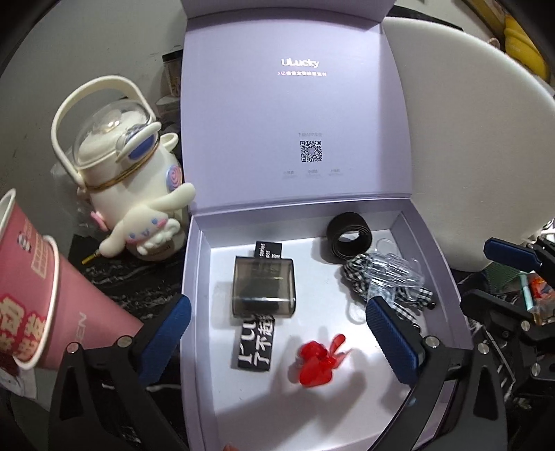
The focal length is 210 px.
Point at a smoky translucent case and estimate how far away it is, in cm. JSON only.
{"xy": [263, 286], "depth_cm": 14.7}
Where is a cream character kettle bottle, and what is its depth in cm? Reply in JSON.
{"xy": [131, 180], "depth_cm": 13.1}
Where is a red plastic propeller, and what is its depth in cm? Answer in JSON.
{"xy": [317, 357], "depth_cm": 13.3}
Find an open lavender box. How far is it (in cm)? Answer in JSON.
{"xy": [195, 278], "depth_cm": 16.4}
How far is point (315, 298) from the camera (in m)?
0.191
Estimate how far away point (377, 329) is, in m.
0.093
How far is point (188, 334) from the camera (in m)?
0.130
